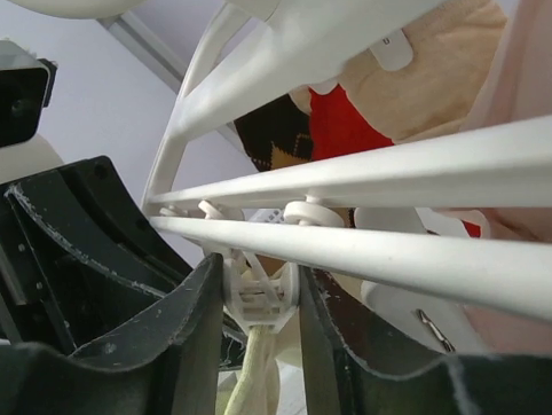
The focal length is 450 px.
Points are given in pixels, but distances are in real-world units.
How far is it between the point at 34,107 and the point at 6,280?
0.262 feet

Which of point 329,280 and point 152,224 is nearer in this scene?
point 329,280

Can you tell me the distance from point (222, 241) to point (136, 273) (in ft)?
0.190

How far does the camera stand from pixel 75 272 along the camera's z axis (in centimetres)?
19.0

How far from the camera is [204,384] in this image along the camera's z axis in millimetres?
89

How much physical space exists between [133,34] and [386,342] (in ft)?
1.917

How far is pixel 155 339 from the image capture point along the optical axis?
0.079 meters

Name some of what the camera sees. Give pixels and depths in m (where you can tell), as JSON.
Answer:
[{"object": "pale cream-yellow fabric sock", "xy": [246, 410]}, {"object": "small white plastic clip", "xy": [259, 291], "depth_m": 0.140}, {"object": "white plastic rectangular drying hanger", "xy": [458, 159]}]

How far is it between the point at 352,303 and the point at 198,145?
633 mm

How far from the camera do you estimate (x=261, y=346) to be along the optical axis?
14.4cm

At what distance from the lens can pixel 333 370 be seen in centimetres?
6.7

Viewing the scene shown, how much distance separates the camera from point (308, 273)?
12.2 cm

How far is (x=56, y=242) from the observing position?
179 mm

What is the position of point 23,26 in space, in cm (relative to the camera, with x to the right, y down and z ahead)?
(-32.2, -23.0, 56.3)

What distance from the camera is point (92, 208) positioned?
0.198 m

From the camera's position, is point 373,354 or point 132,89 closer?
point 373,354

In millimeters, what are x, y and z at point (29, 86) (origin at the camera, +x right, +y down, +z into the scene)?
(-109, -53, 195)

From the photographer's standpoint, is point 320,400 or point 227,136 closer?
point 320,400
